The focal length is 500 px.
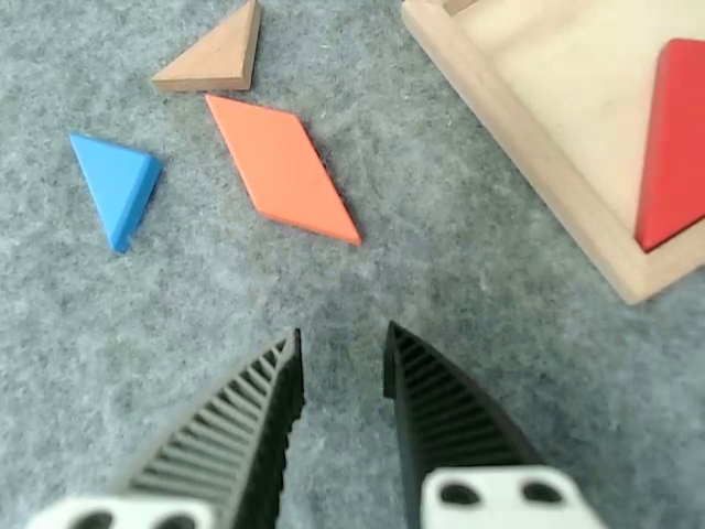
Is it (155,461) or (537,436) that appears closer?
(155,461)

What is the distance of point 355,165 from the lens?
0.569 ft

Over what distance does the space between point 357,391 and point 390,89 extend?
0.342 ft

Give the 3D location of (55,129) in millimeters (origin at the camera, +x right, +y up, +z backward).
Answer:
(-107, 48, -189)

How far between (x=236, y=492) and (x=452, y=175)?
0.123 metres

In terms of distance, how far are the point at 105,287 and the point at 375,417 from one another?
0.336 ft

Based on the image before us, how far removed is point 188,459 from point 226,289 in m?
0.089

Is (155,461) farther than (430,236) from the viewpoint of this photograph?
No

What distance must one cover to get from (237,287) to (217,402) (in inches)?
2.92

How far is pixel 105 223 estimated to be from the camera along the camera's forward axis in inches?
6.90

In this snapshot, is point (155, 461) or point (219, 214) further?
point (219, 214)

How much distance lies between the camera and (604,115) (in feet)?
0.547

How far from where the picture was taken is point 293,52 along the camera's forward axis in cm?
18.4

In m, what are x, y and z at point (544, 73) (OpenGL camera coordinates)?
(0.069, 0.063, -0.171)

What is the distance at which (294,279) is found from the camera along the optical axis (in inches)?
6.64

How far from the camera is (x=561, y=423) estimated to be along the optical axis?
151 mm

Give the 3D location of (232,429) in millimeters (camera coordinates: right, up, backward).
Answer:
(-20, -31, -92)

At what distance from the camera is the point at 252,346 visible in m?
0.166

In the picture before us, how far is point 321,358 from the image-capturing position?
0.533 feet

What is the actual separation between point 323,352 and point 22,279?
11.1 cm

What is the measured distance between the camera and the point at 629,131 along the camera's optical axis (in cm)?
16.5
